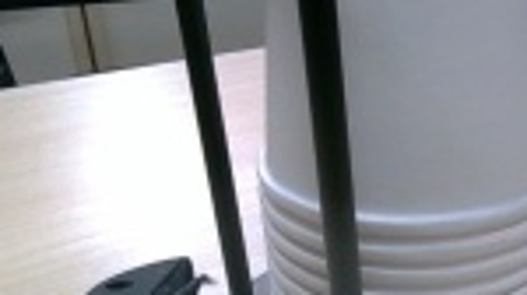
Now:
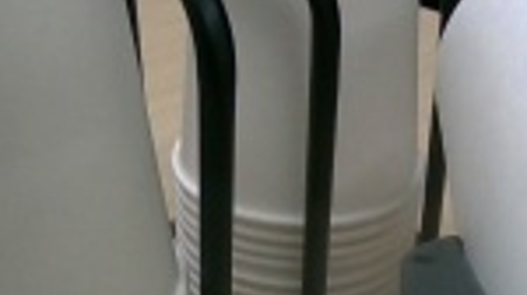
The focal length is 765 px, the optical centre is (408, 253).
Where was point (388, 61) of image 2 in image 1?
out of view
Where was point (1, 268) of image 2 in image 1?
[440, 91]
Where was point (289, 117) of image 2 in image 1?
out of view
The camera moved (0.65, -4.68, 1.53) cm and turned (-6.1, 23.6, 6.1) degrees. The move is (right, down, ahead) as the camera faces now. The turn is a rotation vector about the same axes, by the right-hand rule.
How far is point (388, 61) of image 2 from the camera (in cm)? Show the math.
Same point in image 1: out of view, so can't triangulate
Depth by eye: about 19.8 cm
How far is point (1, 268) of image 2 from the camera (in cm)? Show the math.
Same point in image 1: (440, 91)
Lens distortion: small
Corrected for the turn = (440, 91) rotated by (6.1, -23.6, -6.1) degrees = (82, 2)
Shift in y = 2 - 268 = -266 px
Pixels from centre = 2 - 253 = -251 px
Depth = (focal length * move down - pixels from centre * move ahead) / shift = (765 * (-4.68) - (-251) * 1.53) / (-266) = (-3580.2 - (-384.03)) / (-266) = -3196.17 / (-266) = 12.0 cm
